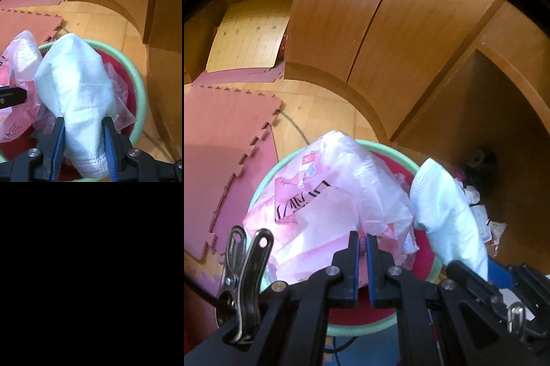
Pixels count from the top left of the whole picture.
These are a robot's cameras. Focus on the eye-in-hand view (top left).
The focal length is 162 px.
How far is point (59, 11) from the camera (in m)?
0.776
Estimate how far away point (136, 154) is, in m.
0.075
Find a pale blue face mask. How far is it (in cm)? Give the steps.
Pixel: (77, 82)
Opposite edges: (57, 117), (115, 94)
Span in the image = sqrt((115 - 57)^2 + (117 - 94)^2) = 62 px
True span: about 5.4 cm
Depth = focal length * true span / span in the image = 162 * 5.4 / 62 = 14.1 cm
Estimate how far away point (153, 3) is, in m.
0.308
